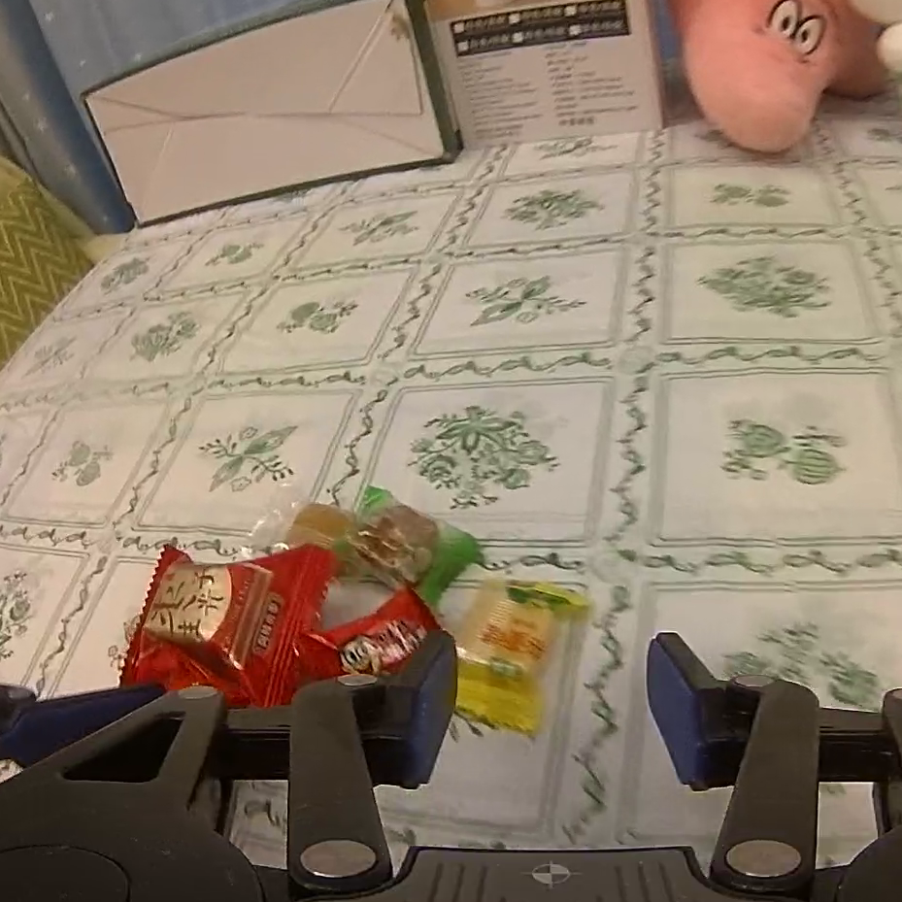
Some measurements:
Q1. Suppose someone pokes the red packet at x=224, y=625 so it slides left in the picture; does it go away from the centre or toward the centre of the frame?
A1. Away from the centre

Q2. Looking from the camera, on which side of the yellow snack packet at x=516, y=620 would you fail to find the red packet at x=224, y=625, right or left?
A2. Right

